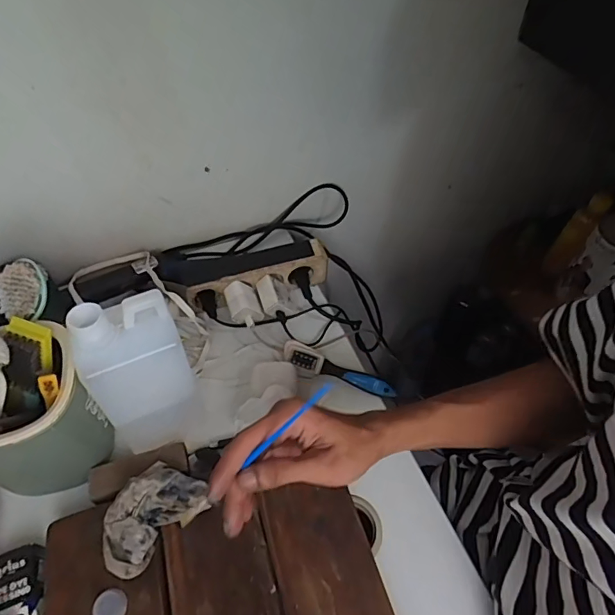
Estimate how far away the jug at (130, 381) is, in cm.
44.0
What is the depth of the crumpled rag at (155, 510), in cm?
42.1
